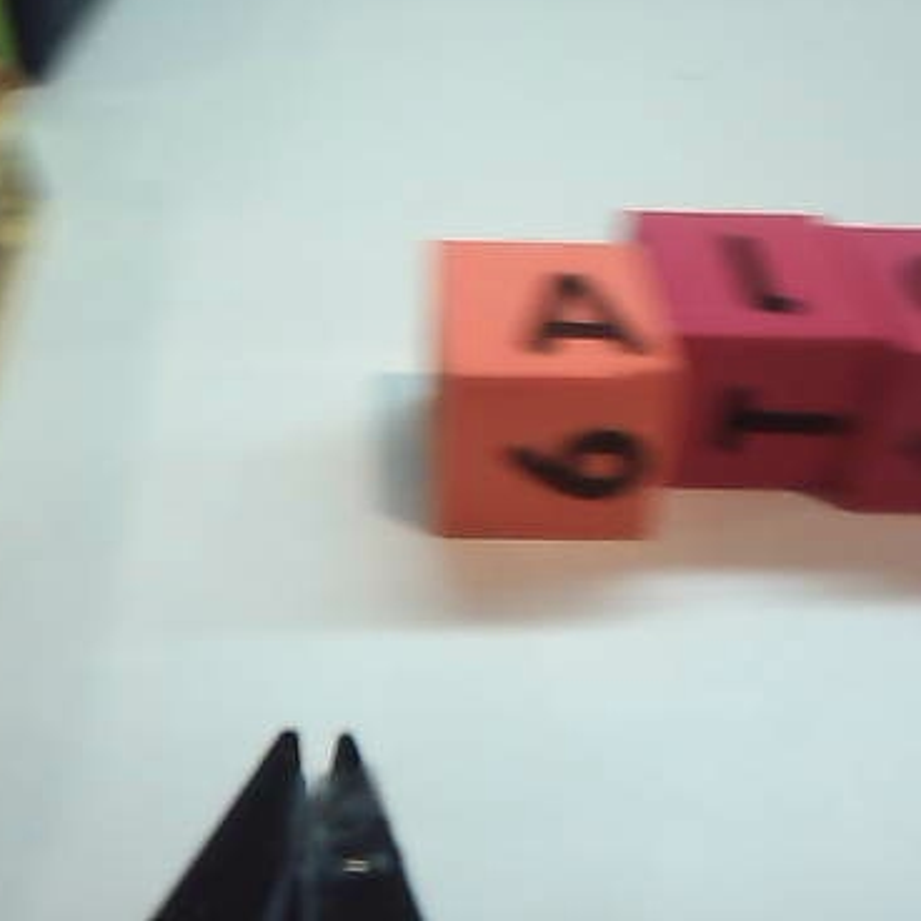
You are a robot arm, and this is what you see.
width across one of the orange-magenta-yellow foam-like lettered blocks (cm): 5.3
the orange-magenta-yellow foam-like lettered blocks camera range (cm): 24.0
